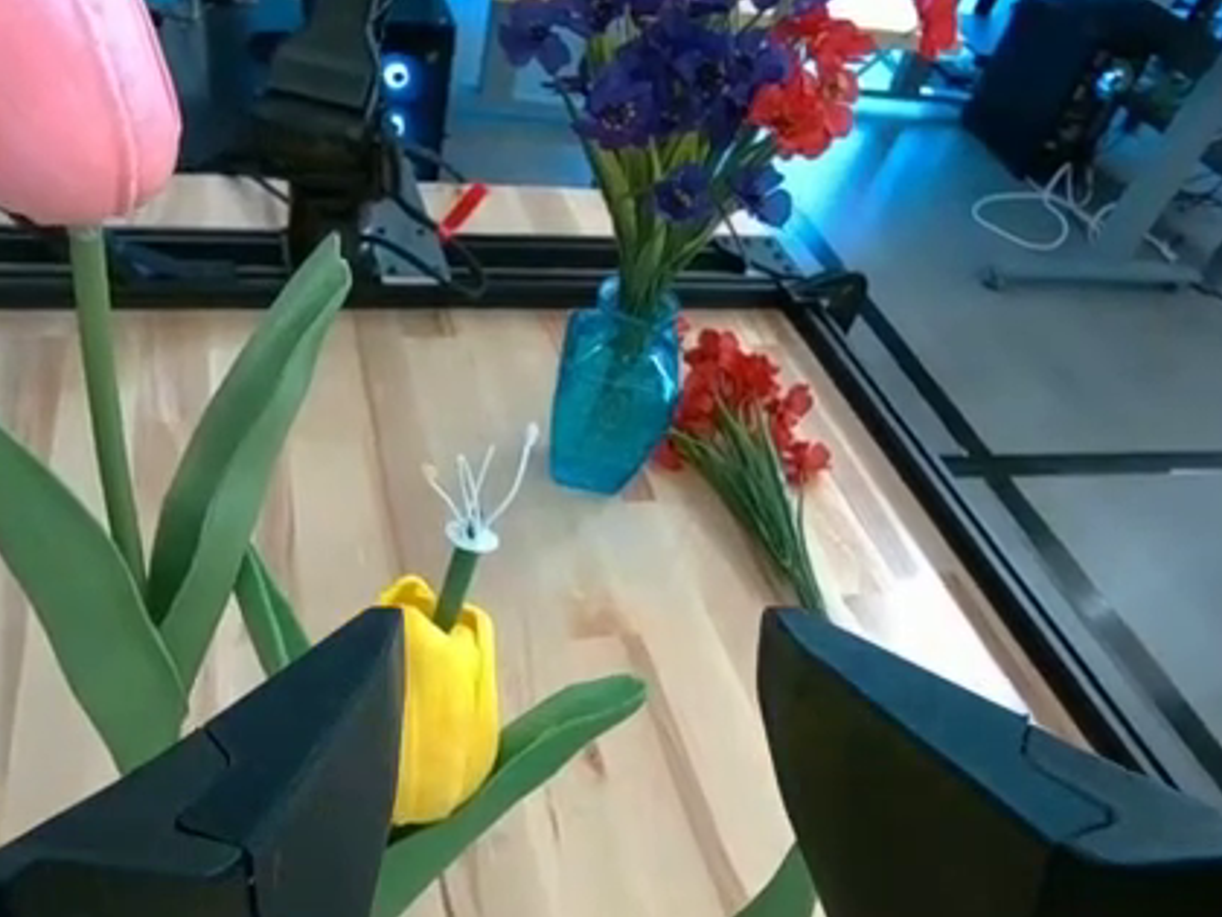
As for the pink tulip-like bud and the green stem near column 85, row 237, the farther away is the green stem.
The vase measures 2.6 inches across.
